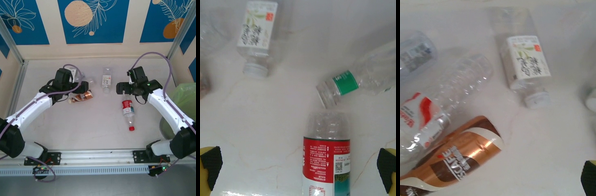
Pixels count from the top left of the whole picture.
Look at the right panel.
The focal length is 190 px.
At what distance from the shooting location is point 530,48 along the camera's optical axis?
328 mm

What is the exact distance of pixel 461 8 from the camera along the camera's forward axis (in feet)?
1.247

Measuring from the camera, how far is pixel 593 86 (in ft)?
1.353

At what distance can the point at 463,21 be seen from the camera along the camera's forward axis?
36.9 centimetres

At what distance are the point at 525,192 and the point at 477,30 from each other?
0.302m

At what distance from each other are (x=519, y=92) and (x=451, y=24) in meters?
0.186

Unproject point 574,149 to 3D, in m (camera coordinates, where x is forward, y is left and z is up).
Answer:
(0.340, -0.134, -0.091)

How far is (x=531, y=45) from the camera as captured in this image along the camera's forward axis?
1.088ft

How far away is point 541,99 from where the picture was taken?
12.10 inches

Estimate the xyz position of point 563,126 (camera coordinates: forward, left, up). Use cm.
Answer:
(35.1, -11.9, -5.2)

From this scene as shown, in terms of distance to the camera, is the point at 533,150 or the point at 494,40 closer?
the point at 533,150

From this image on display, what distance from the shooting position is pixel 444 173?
213 millimetres

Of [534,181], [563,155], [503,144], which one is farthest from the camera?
[563,155]

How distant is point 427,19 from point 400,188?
28.7 centimetres

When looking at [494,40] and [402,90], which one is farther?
[494,40]

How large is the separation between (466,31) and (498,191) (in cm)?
28.7

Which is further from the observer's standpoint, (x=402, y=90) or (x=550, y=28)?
(x=550, y=28)

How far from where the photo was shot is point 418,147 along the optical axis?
0.214 metres

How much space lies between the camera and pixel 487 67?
0.989ft

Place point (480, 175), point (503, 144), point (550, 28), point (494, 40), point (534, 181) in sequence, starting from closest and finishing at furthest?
point (503, 144), point (480, 175), point (534, 181), point (494, 40), point (550, 28)

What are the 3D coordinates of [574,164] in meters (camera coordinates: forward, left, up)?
(0.329, -0.131, -0.113)

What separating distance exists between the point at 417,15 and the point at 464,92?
0.198m

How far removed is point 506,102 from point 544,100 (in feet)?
0.214
